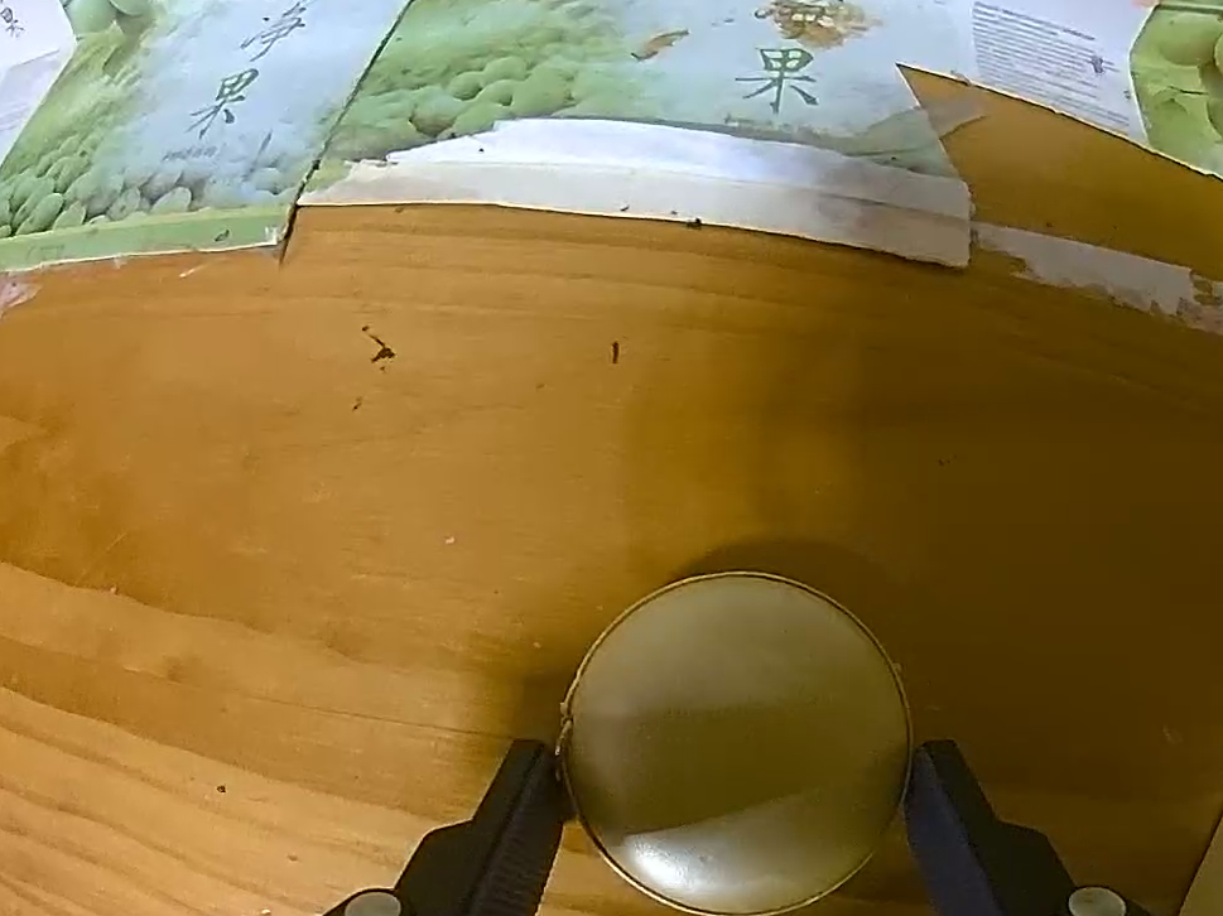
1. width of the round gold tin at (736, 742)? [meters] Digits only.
0.052
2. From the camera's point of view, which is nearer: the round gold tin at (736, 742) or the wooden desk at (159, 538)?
round gold tin
